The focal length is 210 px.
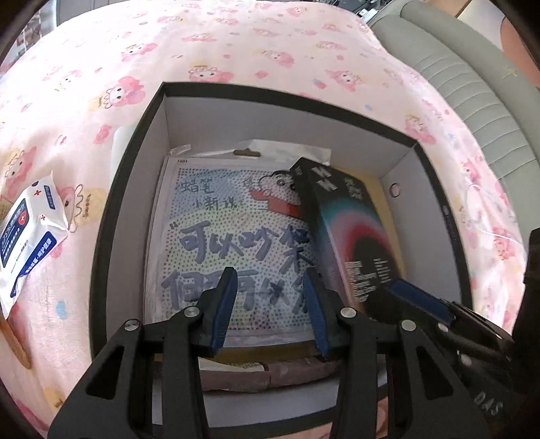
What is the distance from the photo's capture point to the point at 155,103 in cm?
12.5

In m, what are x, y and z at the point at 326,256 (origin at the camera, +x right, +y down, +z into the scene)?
(0.042, 0.026, 0.147)

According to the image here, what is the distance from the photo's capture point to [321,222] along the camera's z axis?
15.5 cm

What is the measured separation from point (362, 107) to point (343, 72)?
0.430 ft

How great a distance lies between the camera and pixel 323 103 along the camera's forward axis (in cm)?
16.7

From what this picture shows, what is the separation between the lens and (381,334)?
0.208ft

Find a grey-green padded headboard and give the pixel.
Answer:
[473, 84]

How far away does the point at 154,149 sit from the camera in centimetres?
14.5

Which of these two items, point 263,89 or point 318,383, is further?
point 263,89

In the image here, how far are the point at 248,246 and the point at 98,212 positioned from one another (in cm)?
15.7

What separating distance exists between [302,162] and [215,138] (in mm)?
90

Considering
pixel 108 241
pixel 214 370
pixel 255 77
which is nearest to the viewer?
pixel 108 241

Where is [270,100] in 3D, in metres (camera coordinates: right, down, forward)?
(0.001, -0.106, 0.163)

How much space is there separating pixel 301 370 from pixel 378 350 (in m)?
0.08

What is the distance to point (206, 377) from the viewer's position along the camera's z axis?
0.10 m

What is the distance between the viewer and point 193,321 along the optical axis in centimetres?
7.0

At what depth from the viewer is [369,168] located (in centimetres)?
25.1

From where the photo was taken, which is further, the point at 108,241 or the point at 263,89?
the point at 263,89
